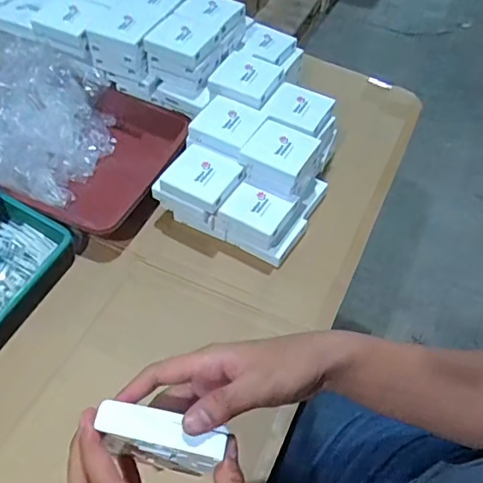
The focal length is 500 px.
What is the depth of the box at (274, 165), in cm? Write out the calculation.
Edge pixels: (243, 145), (316, 175)
True span ≈ 10.7 cm
Span in pixels = √((316 − 243)² + (175 − 145)²) = 79 px
Distance = focal length × true span / span in pixels = 500 × 10.7 / 79 = 67.7 cm
